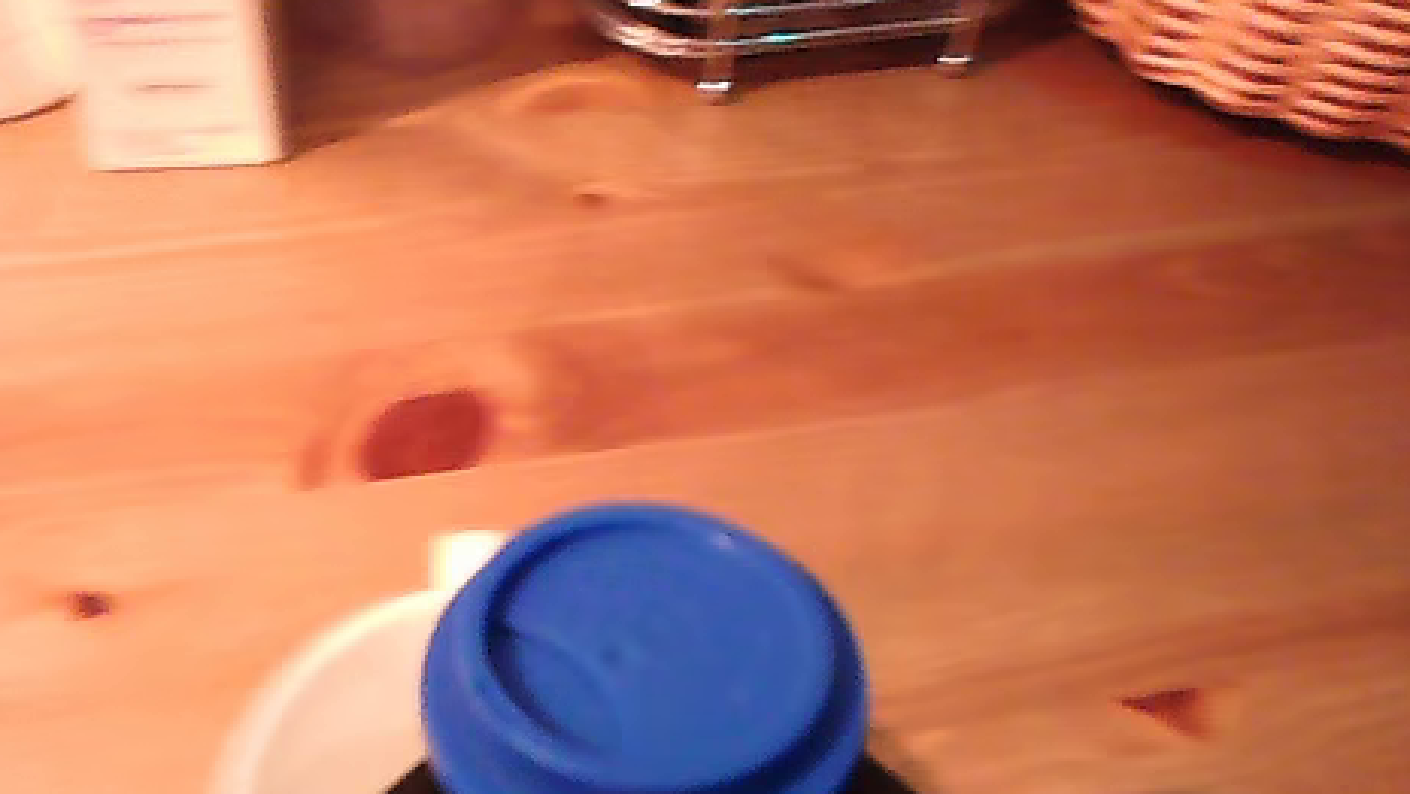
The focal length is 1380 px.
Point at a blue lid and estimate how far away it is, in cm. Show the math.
Location: (644, 686)
Edge pixels: (426, 693), (862, 693)
Size in pixels = 862 - 426 = 436 px
True size ~ 3.4 cm
Depth = focal length * true size / size in pixels = 1380 * 3.4 / 436 = 10.8 cm
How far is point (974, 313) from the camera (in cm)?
39.4
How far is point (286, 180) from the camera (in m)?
0.416
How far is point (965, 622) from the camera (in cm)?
32.7
